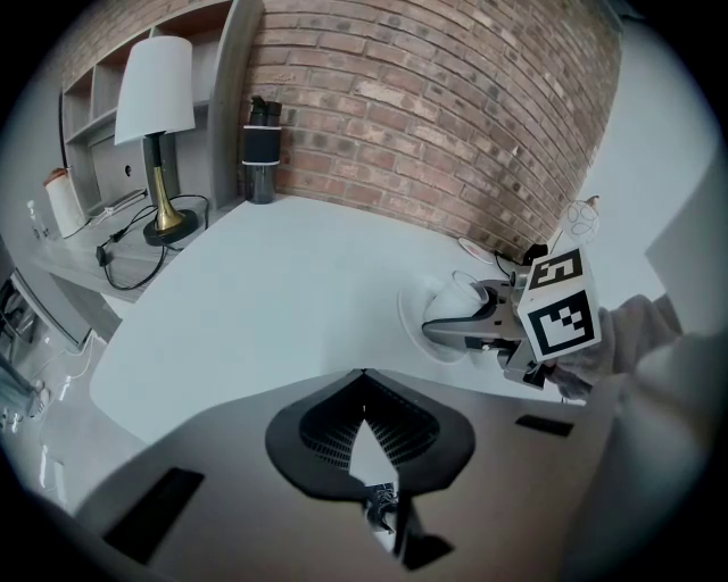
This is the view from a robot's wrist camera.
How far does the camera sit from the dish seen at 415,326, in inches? 8.8 in
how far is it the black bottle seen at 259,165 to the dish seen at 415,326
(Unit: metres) 0.464 m
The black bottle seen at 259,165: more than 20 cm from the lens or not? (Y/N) Y
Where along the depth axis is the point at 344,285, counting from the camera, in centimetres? 25.1 cm
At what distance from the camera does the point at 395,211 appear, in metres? 0.535 m
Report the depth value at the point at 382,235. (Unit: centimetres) 41.9 cm
